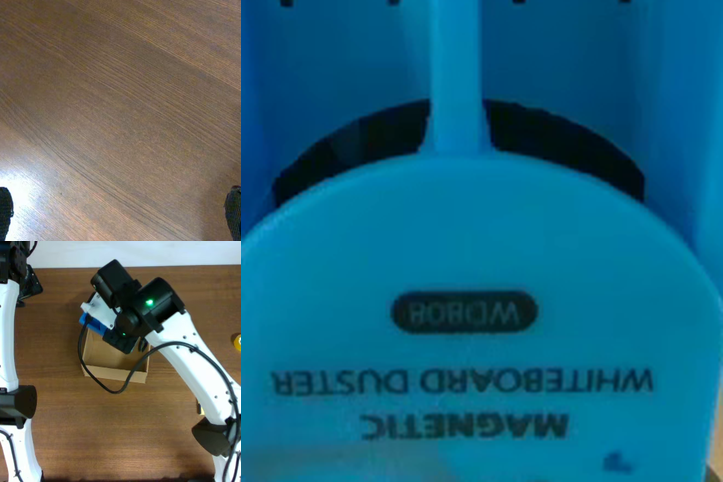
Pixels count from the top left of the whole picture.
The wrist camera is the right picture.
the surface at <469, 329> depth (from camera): 6.4 centimetres
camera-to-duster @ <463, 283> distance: 6.2 centimetres
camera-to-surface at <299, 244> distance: 6.0 centimetres
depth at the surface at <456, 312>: 6.3 centimetres
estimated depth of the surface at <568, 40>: 7.4 centimetres
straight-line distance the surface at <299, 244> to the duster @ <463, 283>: 1.4 centimetres
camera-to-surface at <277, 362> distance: 6.5 centimetres
